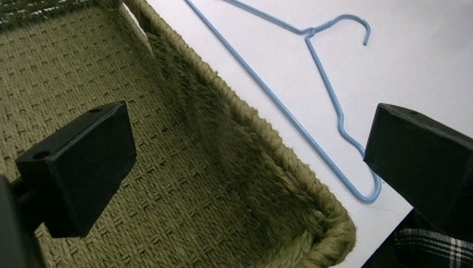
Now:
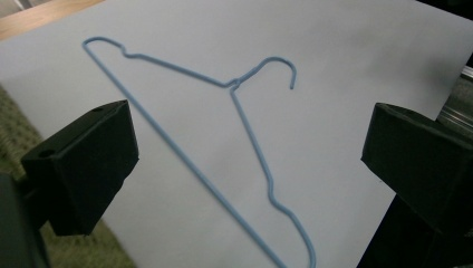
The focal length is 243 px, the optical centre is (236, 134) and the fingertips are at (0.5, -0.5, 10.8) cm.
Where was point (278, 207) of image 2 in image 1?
[347, 138]
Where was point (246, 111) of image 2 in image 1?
[320, 57]
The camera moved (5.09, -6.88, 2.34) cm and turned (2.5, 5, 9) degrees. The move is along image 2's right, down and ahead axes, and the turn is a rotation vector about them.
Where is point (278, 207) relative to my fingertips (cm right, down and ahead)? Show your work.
In image 1: (347, 138)
Lens distortion: small
With the camera's turn undone = (347, 138) rotated by (-2.5, -5, -9) degrees = (322, 133)
Shift in y = 133 - 207 = -74 px
Pixels from centre = 133 - 134 = -1 px
Depth = (focal length * move down - pixels from centre * move ahead) / shift = (243 * (-6.88) - (-1) * 2.34) / (-74) = (-1671.84 - (-2.34)) / (-74) = -1669.5 / (-74) = 22.6 cm
Right of the camera = (x - centre x) * depth / focal length = (278 - 236) * 22.6 / 243 = 3.9 cm
Down from the camera = (y - centre y) * depth / focal length = (207 - 134) * 22.6 / 243 = 6.8 cm
From the fingertips = (right, down, depth) - fingertips = (3.9, 6.8, 22.6) - (0.5, -0.5, 10.8) = (3.4, 7.3, 11.8) cm
If I closed now, would that point be between the fingertips? no
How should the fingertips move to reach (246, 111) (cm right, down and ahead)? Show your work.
In image 1: (320, 57)
Lens distortion: small
With the camera's turn undone = (320, 57) rotated by (-2.5, -5, -9) degrees = (284, 60)
Shift in y = 60 - 111 = -51 px
Pixels from centre = 60 - 134 = -74 px
Depth = (focal length * move down - pixels from centre * move ahead) / shift = (243 * (-6.88) - (-74) * 2.34) / (-51) = (-1671.84 - (-173.16)) / (-51) = -1498.68 / (-51) = 29.4 cm
Right of the camera = (x - centre x) * depth / focal length = (246 - 236) * 29.4 / 243 = 1.2 cm
Down from the camera = (y - centre y) * depth / focal length = (111 - 134) * 29.4 / 243 = -2.8 cm
From the fingertips = (right, down, depth) - fingertips = (1.2, -2.8, 29.4) - (0.5, -0.5, 10.8) = (0.7, -2.3, 18.6) cm
If I closed now, would that point be between the fingertips? no
